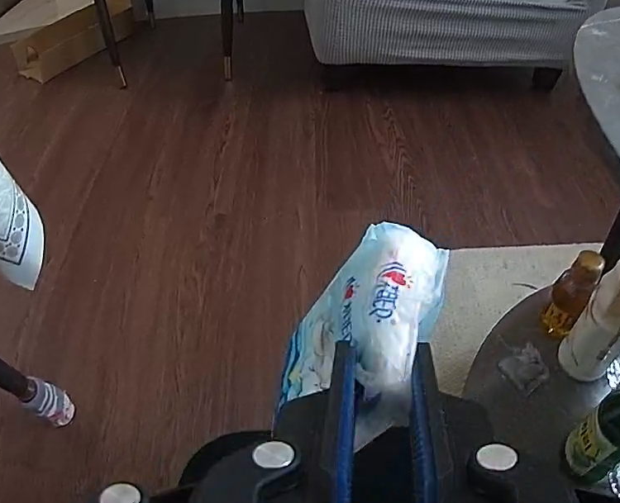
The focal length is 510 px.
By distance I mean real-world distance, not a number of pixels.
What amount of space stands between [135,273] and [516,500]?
0.830 meters

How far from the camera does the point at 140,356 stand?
0.722 m

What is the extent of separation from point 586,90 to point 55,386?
2.498 feet

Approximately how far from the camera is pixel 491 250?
829 millimetres

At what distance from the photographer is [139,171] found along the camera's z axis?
101.0 centimetres

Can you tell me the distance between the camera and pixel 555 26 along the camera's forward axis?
3.180 feet

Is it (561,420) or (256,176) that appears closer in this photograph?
(561,420)

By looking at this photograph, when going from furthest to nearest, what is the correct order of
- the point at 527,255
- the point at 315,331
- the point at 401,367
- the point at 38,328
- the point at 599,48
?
1. the point at 527,255
2. the point at 38,328
3. the point at 599,48
4. the point at 315,331
5. the point at 401,367

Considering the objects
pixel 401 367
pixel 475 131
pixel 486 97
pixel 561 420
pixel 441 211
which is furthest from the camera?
pixel 486 97

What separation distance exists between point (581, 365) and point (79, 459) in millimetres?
653

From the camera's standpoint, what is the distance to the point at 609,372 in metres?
0.515

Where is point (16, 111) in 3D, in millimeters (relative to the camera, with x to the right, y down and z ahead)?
(-838, -373, 1220)

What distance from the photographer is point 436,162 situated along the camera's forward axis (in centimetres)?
99.9

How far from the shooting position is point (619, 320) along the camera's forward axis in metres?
0.319

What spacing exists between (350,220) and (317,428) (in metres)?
0.807

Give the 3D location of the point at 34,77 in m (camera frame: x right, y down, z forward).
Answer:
(-0.866, -0.514, 1.332)

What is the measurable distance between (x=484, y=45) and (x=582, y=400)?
824 mm

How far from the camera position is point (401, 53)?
3.426 ft

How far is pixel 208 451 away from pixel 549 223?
0.767 meters

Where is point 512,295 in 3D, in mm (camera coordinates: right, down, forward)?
(321, 72, 764)

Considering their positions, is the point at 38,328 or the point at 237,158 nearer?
the point at 38,328

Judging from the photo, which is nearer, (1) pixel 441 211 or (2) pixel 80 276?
(2) pixel 80 276

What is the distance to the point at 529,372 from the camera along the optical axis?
530 mm
